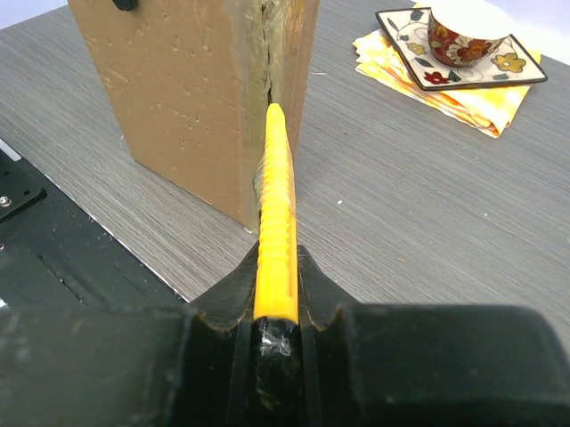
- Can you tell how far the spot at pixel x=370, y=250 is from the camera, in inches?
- 14.5 inches
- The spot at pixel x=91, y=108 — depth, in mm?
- 456 millimeters
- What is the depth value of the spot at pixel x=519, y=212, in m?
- 0.412 meters
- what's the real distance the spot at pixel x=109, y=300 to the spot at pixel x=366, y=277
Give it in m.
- 0.247 meters
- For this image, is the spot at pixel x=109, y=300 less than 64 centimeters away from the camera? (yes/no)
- Yes
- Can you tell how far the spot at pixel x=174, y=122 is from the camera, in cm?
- 29.8 centimeters
